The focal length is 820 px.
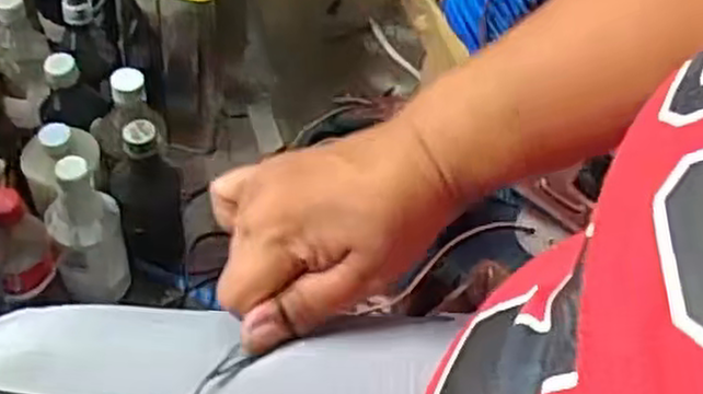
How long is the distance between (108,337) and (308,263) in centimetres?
9.2

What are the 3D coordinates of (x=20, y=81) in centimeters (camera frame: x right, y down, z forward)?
(-36.0, -12.5, 87.0)

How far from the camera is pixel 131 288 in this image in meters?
0.810

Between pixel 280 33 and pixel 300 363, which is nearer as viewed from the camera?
pixel 300 363

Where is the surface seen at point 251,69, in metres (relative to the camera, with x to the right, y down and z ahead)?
(-0.129, -0.164, 1.046)

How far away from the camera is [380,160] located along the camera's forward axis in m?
0.352

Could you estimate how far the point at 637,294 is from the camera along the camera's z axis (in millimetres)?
162

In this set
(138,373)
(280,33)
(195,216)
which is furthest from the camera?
(280,33)

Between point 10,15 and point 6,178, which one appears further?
point 10,15

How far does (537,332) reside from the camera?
0.231 meters

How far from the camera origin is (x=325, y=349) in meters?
0.339

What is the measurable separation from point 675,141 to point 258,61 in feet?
3.000

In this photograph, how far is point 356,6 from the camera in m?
1.105

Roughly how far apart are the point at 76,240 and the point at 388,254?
469 millimetres

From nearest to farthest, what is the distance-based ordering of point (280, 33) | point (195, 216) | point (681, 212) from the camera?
point (681, 212) < point (195, 216) < point (280, 33)

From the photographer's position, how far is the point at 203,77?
96.4 cm

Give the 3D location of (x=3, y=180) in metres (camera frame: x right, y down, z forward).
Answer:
(-0.317, -0.015, 0.732)

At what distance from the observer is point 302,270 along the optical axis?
1.111ft

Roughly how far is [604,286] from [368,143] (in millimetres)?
206

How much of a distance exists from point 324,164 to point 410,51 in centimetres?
76.6

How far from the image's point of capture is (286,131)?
102.3 centimetres

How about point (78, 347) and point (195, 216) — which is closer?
point (78, 347)
